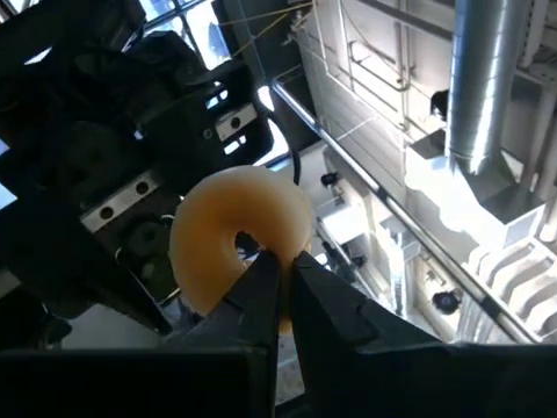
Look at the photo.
sensor-to-point [81, 240] distance (centimeters) ... 15
range to point [477, 67] (centimeters) ... 222
point [404, 271] or point [425, 28] farther away ... point [404, 271]
closer to camera (point [544, 233] vs point [114, 186]) ... point [114, 186]
point [376, 42] distance from lens (centimeters) ... 371
